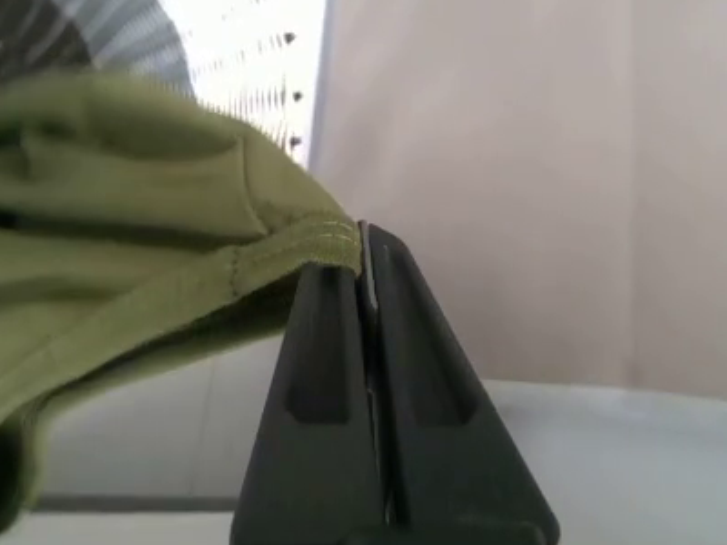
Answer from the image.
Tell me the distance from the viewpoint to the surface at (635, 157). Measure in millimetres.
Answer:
That's 797 millimetres.
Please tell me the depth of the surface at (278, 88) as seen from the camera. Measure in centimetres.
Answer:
That's 46.9 centimetres.
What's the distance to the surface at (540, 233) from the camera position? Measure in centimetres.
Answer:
Close to 84.5 centimetres.
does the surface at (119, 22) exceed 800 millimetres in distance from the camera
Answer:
No.
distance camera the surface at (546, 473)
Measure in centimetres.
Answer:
Approximately 78.1 centimetres.
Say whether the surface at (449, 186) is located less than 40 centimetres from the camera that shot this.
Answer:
No.
